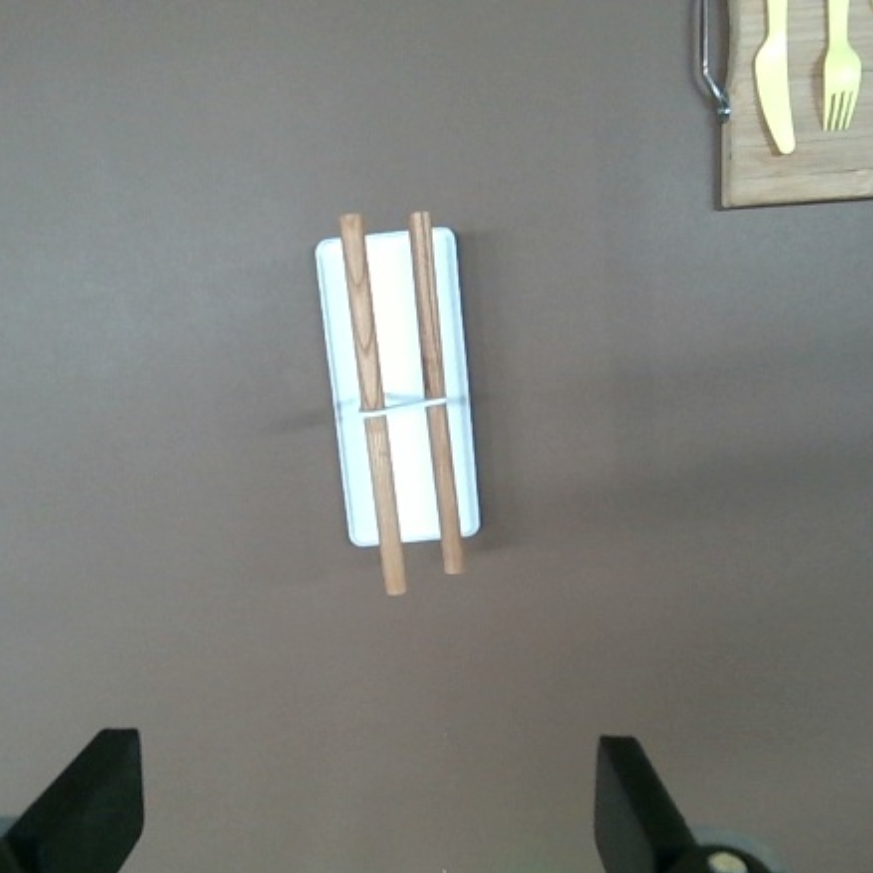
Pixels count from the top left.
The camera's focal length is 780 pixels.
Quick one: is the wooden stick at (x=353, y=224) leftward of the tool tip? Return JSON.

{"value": true}

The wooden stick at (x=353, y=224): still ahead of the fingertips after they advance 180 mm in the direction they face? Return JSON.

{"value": true}

